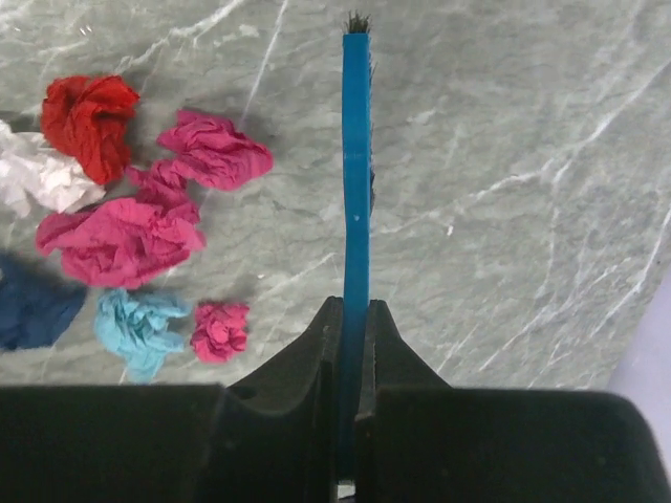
The spot at pixel (6, 146) closer than 40 cm to the lens? True or false? -> true
At what distance from the camera does the spot at pixel (488, 194) appear? Reply in plain English. -> 30.3 cm or so.
what depth is the brush near (355, 157) at
Reply in plain English. -> That's 15.7 cm.
closer one? the spot at pixel (502, 155) / the spot at pixel (115, 162)
Reply in plain English. -> Closer: the spot at pixel (115, 162)
The spot at pixel (507, 271) — depth? Reply in plain English. -> Maybe 34.6 cm.
